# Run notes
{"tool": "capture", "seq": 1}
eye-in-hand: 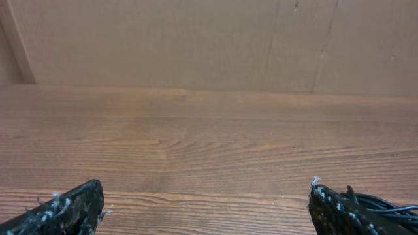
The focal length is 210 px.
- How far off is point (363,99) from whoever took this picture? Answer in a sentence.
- As far as I can tell, point (363,99) is 59.6 cm from the camera.
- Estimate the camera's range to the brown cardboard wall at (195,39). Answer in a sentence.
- The camera is separated from the brown cardboard wall at (195,39) by 55.8 cm.
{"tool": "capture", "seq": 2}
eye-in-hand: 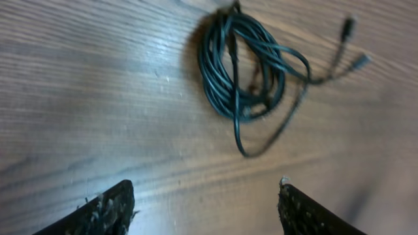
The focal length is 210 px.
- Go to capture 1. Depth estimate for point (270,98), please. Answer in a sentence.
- Looking through the camera, point (270,98) is about 58.2 cm away.
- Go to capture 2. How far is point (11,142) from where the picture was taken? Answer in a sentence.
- The distance from the camera to point (11,142) is 16.9 cm.
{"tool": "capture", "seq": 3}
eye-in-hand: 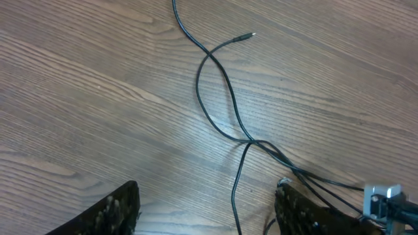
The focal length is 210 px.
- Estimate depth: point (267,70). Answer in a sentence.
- The depth of point (267,70) is 38.8 cm.
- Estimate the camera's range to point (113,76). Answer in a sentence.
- The camera is separated from point (113,76) by 35.1 cm.
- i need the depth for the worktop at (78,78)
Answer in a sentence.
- The worktop at (78,78) lies at roughly 34.3 cm from the camera.
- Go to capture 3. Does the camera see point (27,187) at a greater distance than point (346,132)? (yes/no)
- No
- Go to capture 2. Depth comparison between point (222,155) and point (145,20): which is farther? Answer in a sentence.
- Out of point (222,155) and point (145,20), the one further from the camera is point (222,155).
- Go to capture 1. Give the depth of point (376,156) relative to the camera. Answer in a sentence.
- Along the camera's viewing axis, point (376,156) is 38.1 cm out.
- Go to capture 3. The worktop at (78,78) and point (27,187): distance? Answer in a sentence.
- Point (27,187) lies at a distance from the worktop at (78,78) of about 18.5 cm.
